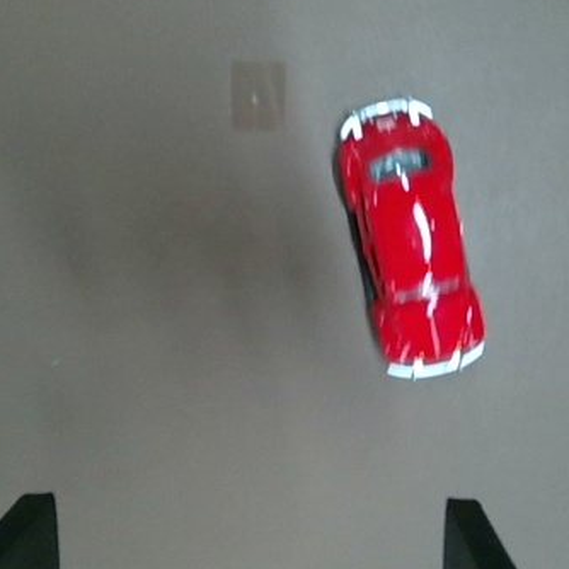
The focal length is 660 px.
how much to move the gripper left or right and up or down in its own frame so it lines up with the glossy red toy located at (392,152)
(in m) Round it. 0.05 right / 0.10 up
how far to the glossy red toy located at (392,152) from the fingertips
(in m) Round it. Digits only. 0.15
